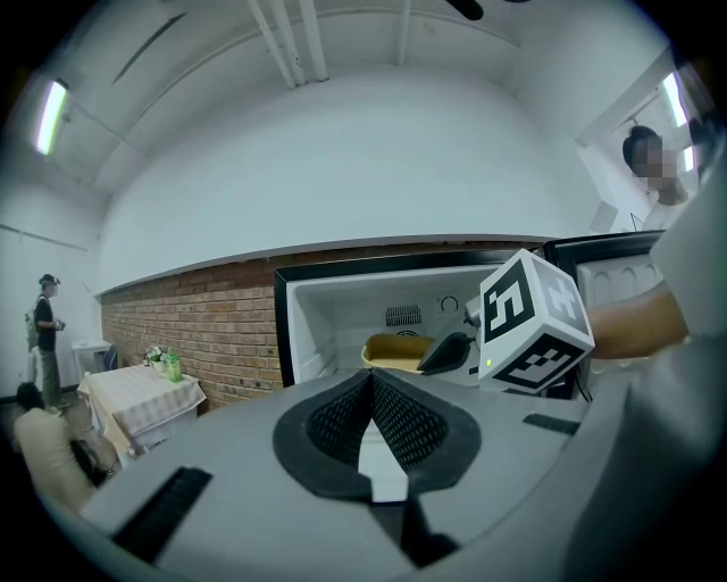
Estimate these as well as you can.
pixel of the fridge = 329,313
